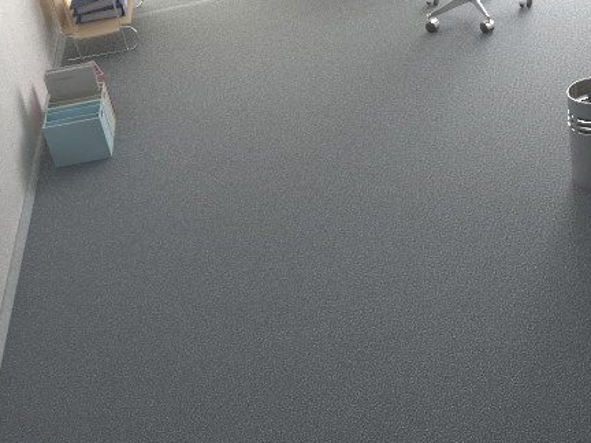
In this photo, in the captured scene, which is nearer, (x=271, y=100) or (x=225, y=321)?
(x=225, y=321)

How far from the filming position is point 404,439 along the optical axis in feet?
11.6

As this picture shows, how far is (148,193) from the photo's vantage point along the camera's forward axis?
16.7 ft

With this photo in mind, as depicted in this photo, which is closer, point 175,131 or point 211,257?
point 211,257

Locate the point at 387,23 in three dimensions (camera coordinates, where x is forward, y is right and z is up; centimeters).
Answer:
(612, 47, 99)

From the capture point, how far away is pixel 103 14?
21.1ft

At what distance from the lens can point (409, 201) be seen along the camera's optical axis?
15.3 ft

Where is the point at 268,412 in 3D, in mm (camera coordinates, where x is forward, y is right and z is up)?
(3764, -82, -593)

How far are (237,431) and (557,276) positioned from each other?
1.22 meters

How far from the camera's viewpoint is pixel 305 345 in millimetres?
4018

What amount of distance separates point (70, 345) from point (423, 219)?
1.36 meters

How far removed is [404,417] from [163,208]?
1.70m

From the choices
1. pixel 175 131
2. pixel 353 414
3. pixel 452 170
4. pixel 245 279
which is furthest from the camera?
pixel 175 131

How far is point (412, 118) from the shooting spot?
5.23 meters

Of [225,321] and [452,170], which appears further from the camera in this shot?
[452,170]

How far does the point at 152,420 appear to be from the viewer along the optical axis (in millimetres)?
3838

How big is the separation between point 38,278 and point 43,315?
26 cm

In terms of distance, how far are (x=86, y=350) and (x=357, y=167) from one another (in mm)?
1381

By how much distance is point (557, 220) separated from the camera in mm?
4366

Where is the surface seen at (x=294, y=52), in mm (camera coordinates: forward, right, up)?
(6018, 2, 823)

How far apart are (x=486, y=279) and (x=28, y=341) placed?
1615mm

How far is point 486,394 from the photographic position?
364 cm

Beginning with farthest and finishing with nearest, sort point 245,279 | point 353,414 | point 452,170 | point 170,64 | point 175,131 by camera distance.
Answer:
point 170,64
point 175,131
point 452,170
point 245,279
point 353,414
